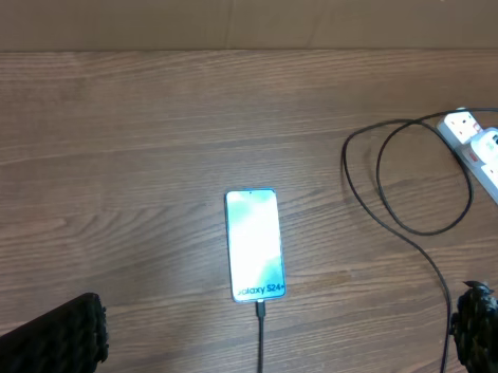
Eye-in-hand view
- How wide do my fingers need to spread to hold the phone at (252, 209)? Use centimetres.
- 7.5 cm
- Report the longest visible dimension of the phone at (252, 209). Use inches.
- 6.2 in
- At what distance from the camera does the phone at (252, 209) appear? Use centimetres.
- 50.7 cm
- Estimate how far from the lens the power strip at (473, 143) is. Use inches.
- 22.6 in
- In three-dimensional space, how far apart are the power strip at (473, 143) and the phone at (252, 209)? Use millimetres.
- 388 mm
